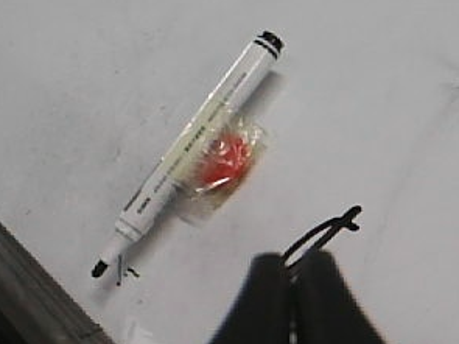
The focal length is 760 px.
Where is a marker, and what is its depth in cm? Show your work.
Position in the image: (255, 59)
Edge pixels: (94, 274), (274, 36)
Size in the image = √((274 − 94)² + (274 − 36)²) = 298 px
Real size ≈ 14.9 cm
Depth = focal length × real size ÷ size in the image = 760 × 14.9 ÷ 298 = 38.0 cm
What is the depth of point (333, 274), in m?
0.101
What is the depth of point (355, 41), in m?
0.384
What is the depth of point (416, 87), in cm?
35.4
